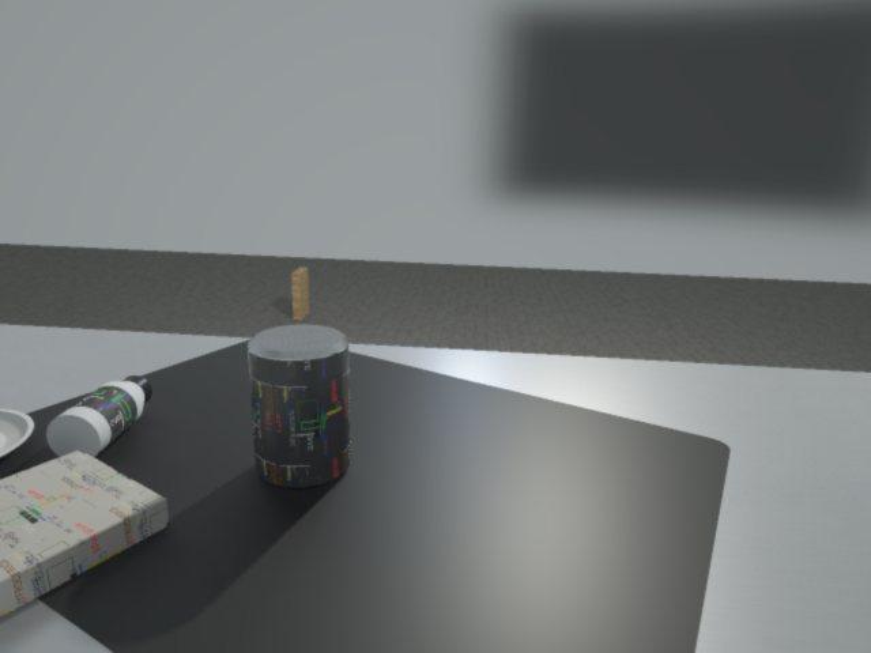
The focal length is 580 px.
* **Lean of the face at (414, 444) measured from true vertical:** 90 degrees
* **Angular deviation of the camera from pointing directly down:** 73 degrees
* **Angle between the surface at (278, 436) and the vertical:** 0 degrees
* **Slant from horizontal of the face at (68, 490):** 0 degrees
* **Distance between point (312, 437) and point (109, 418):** 183 millimetres
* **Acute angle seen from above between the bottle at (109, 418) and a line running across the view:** 90 degrees
